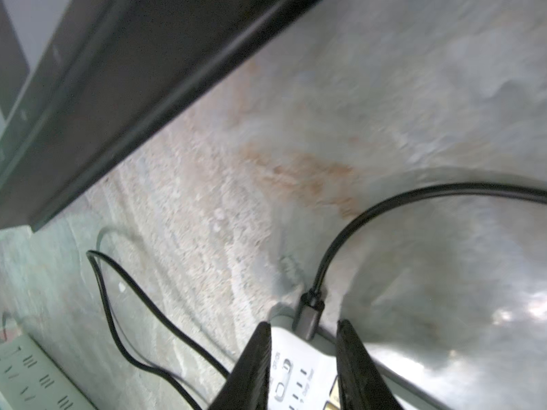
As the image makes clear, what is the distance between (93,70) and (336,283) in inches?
4.73

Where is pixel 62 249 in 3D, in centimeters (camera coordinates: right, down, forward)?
(-19.0, 3.8, 23.5)

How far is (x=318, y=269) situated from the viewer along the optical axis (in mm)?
100

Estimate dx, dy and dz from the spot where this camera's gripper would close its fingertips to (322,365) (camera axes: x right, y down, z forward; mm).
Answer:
(11, 18, 8)

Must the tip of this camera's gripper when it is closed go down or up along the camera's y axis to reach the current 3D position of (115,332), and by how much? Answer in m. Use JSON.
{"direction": "down", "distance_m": 0.050}

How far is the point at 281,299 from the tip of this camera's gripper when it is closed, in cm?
2.3

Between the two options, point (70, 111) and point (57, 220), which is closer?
point (70, 111)

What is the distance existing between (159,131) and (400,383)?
0.162 metres

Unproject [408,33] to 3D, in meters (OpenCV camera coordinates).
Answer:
(0.043, -0.051, 0.069)

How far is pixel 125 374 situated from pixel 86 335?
6.1 cm

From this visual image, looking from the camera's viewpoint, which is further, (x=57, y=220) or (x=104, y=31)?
(x=57, y=220)

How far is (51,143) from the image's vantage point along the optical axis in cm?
12.3

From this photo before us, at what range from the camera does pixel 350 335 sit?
81 millimetres

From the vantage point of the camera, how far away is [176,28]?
0.254 ft

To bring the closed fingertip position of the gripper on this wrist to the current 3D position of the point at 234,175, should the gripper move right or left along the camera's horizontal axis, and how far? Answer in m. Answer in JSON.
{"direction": "left", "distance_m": 0.030}

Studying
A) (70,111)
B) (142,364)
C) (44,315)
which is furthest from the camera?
(44,315)

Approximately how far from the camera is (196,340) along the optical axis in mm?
161

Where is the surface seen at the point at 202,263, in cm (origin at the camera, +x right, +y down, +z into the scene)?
(-4.0, 3.2, 14.1)

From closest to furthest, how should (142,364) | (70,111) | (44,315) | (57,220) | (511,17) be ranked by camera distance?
(511,17) < (70,111) < (142,364) < (57,220) < (44,315)

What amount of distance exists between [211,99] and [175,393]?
204mm

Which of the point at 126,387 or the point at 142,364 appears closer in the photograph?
the point at 142,364

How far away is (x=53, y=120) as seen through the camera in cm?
11.1

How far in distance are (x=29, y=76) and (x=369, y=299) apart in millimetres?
167

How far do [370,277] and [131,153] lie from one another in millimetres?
145

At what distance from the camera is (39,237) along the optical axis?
25.5cm

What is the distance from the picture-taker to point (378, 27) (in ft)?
0.237

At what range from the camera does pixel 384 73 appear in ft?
0.244
